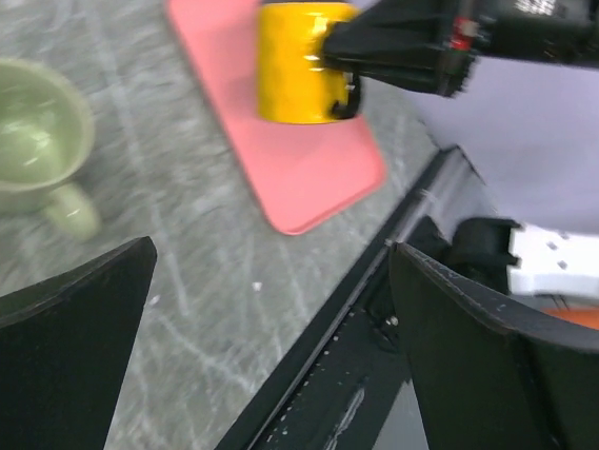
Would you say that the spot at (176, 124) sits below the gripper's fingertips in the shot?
No
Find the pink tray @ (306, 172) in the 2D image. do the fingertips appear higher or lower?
Lower
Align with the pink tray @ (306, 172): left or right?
Right
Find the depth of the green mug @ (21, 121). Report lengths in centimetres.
32.7 cm
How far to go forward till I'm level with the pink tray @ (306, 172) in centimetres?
26.8 cm
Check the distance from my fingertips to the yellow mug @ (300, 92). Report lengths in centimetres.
18.0 cm
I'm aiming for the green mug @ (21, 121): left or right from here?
Left
